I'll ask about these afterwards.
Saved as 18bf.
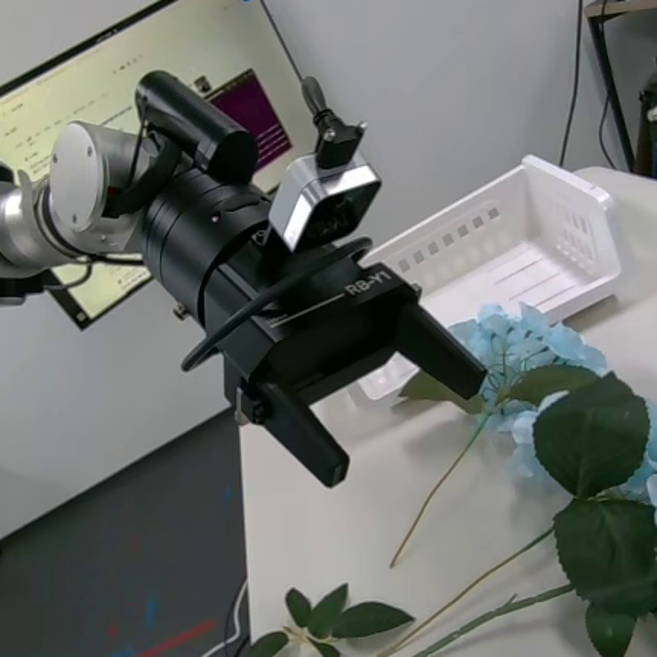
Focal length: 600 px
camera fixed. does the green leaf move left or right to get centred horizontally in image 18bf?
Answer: Left
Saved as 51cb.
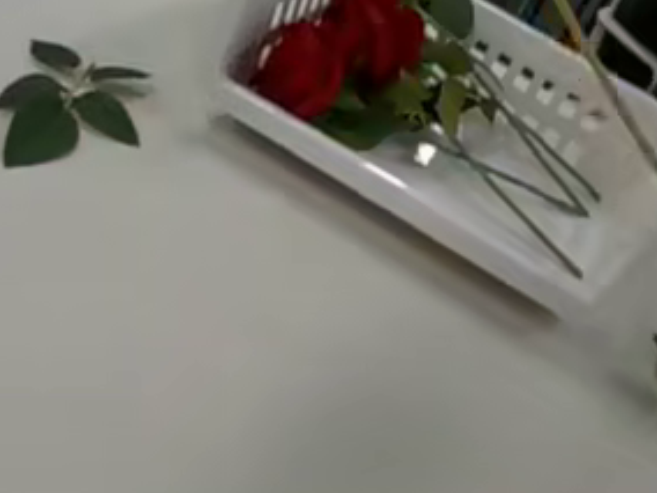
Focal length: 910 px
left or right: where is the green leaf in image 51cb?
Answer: Left
